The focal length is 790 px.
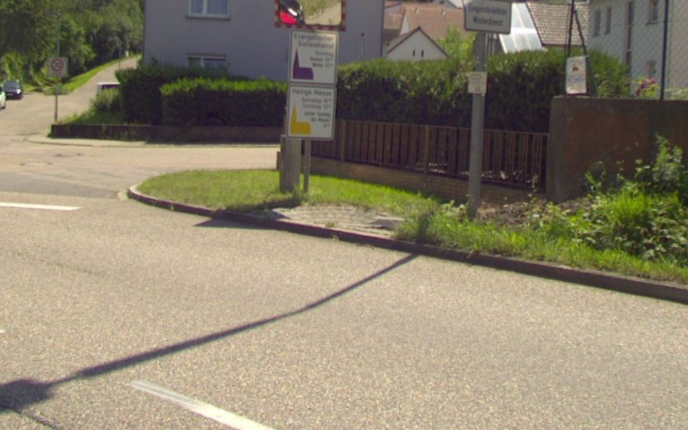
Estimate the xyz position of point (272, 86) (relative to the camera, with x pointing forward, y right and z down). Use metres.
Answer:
(28.25, -2.61, -4.50)

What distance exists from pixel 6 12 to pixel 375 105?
233ft

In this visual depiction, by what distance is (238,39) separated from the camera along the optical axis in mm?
32677

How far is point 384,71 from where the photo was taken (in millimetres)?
13892

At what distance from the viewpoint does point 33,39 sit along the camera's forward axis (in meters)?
73.2

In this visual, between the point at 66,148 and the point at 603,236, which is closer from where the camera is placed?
the point at 603,236

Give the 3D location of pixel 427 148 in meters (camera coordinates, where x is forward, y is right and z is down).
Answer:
(12.26, 1.27, -0.99)

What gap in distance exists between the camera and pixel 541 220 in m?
8.40

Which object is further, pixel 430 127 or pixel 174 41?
pixel 174 41

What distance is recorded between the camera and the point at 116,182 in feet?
52.4

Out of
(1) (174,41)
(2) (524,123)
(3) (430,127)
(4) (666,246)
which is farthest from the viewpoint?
(1) (174,41)

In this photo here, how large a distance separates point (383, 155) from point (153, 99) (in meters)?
18.0

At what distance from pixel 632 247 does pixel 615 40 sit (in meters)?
33.1

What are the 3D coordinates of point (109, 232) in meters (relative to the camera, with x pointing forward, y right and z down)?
(9.64, -2.88, 0.21)

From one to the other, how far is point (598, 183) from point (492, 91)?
9.96ft

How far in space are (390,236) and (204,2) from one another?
26332 mm

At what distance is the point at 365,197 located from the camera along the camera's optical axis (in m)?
11.6

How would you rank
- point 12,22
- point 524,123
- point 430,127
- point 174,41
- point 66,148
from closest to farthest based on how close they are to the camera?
point 524,123, point 430,127, point 66,148, point 174,41, point 12,22

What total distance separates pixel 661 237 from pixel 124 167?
1430 centimetres

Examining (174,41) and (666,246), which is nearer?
(666,246)

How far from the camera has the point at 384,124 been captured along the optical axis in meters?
13.8

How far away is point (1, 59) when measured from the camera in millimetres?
76133

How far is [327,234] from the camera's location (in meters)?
8.78
